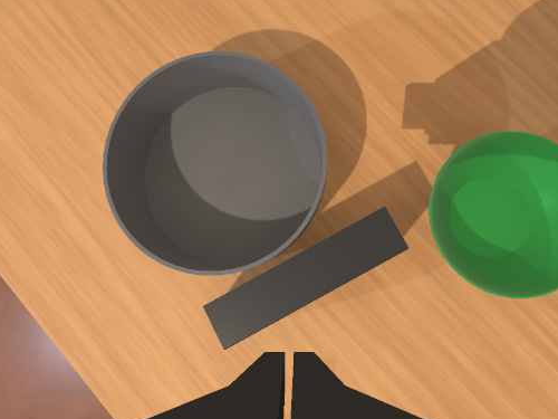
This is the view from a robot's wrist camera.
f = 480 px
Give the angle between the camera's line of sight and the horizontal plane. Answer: 83 deg
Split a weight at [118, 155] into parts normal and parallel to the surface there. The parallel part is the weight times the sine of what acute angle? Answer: 89 deg
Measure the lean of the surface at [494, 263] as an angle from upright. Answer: 37 deg
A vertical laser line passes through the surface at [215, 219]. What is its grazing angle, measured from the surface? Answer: 90 deg
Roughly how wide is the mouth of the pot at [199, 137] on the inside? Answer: 121mm
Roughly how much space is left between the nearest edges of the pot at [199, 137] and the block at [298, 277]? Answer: 5mm
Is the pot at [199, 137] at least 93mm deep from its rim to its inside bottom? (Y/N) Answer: N
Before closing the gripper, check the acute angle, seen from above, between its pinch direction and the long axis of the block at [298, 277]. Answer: 28 deg
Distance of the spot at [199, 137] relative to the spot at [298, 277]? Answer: 122mm
